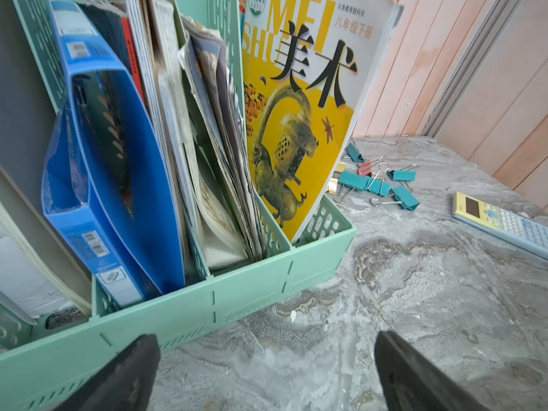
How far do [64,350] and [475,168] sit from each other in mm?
805

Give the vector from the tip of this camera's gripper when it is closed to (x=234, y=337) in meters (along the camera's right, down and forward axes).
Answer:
(-0.038, 0.075, 0.139)

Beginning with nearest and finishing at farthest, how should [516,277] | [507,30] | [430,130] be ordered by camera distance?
[516,277], [507,30], [430,130]

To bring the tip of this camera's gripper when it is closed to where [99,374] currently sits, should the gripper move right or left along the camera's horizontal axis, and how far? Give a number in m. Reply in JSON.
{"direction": "left", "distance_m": 0.049}

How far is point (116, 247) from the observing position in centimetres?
14.2

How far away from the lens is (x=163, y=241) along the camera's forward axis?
0.170 metres

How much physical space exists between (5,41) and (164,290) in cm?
19.0

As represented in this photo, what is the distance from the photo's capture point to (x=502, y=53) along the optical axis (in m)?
0.576

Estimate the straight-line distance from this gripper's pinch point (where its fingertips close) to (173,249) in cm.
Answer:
10.4

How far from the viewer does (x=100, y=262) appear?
141mm

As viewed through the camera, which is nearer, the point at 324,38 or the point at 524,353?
the point at 324,38

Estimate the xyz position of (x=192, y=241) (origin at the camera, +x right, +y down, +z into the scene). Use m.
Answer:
(-0.075, 0.032, 0.209)

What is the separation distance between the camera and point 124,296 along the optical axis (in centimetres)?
17.1

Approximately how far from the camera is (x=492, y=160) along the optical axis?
2.003 ft

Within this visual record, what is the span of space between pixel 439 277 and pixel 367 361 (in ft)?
0.572

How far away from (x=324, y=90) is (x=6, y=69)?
0.235 metres

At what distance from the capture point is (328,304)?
10.85 inches

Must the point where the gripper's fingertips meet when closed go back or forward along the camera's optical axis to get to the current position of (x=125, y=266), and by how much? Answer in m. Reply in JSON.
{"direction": "forward", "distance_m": 0.059}

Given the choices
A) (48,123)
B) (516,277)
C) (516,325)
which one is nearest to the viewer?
(48,123)

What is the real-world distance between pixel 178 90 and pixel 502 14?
79.5cm

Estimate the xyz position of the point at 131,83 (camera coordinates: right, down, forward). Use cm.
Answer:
(-5.7, -4.5, 9.1)

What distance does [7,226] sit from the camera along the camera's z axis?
0.134m

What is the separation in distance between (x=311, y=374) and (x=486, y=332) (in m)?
0.229

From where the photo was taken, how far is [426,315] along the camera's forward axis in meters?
0.286

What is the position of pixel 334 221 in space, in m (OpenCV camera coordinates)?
(0.070, 0.018, 0.273)

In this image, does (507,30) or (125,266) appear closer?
(125,266)
